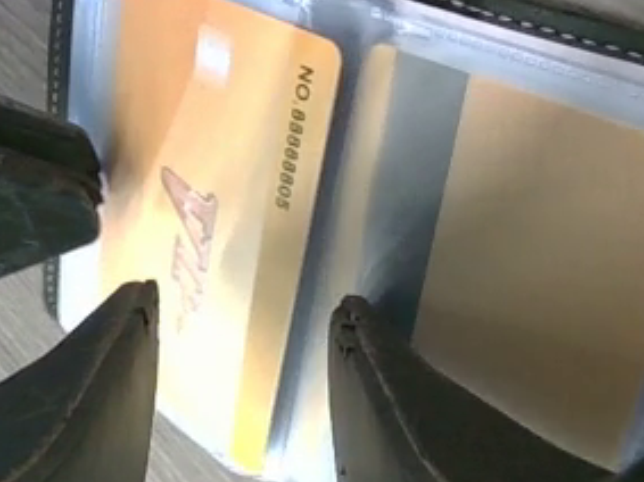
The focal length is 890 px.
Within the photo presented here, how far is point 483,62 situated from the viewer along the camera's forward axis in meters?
0.13

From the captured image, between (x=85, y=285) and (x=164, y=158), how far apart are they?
0.05 metres

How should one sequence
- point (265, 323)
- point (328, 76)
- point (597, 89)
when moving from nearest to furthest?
point (597, 89) < point (328, 76) < point (265, 323)

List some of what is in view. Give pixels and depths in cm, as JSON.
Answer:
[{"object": "yellow-orange credit card", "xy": [208, 189], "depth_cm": 16.1}, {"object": "tan card", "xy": [558, 258], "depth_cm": 12.5}]

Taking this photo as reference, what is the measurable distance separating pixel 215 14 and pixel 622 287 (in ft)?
0.26

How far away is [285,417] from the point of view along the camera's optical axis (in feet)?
0.54

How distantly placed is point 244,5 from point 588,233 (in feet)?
0.22

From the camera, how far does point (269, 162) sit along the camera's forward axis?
0.15 meters

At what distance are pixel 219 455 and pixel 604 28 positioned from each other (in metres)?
0.11

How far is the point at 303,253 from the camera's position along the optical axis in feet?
0.50

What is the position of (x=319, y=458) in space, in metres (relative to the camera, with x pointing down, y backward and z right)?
(0.039, -0.164, -0.001)

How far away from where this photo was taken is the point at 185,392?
6.94 inches

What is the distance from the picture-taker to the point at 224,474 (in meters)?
0.20

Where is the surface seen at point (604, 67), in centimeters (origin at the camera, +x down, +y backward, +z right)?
(-2.2, -11.6, 3.6)

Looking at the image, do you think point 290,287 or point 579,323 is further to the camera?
point 290,287

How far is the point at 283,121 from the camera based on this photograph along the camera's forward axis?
0.15 metres

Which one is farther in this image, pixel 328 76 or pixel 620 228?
pixel 328 76

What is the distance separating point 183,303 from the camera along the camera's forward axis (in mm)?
172
